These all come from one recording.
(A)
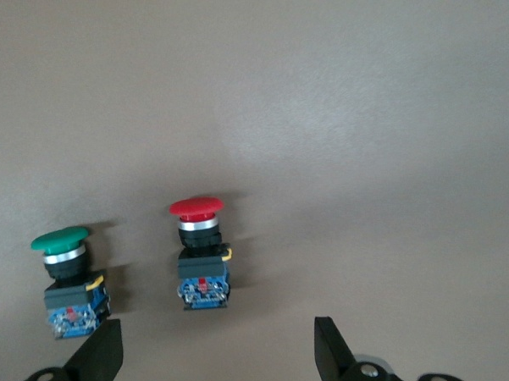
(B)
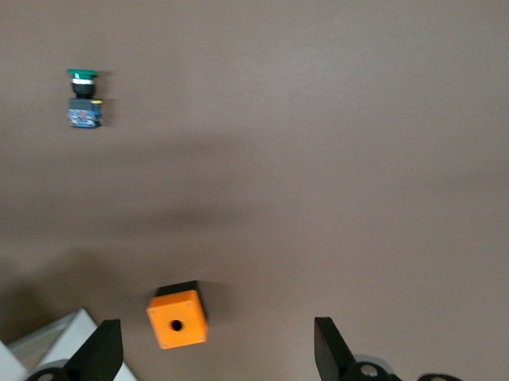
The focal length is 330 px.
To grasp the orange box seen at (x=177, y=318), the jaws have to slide left.
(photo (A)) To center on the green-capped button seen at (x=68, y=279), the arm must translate left.
